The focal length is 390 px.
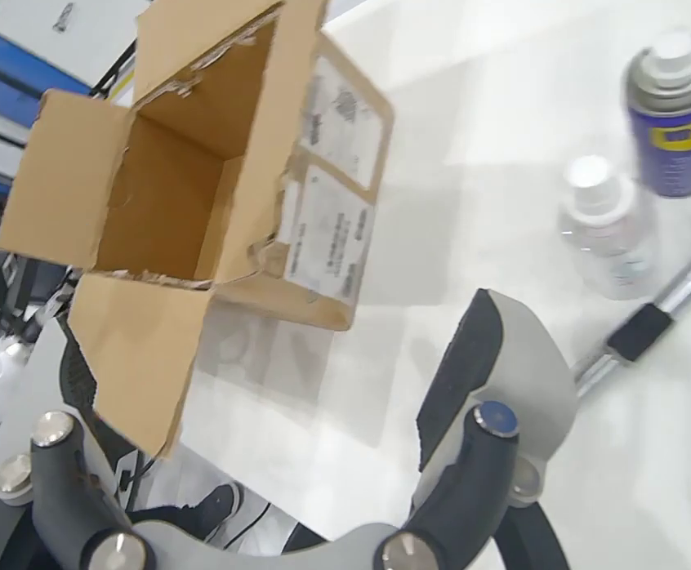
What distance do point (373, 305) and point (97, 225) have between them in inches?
14.28

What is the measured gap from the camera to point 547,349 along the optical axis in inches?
3.68

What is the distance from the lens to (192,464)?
1337mm

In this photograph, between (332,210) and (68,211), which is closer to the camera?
(332,210)

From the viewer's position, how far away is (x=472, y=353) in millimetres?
97

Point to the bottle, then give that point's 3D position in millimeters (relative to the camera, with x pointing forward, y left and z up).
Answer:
(609, 231), at (185, -114, 23)

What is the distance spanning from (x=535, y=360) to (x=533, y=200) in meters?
0.26

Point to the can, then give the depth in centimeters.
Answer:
(679, 124), 19.6 centimeters

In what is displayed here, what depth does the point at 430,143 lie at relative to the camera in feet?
1.25

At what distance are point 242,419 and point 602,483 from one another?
33.7cm

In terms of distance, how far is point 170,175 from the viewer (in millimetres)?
533

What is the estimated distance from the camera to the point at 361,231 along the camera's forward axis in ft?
1.27

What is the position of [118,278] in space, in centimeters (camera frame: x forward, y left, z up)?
(35.6, 22.2, 0.3)

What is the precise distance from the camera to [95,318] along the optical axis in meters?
0.36

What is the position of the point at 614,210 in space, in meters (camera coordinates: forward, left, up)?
(0.177, -0.112, 0.031)

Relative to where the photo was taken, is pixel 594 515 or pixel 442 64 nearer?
pixel 594 515

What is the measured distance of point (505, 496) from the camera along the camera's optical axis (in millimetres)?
73

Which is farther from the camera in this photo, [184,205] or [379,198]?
[184,205]

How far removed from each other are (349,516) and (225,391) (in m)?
0.21
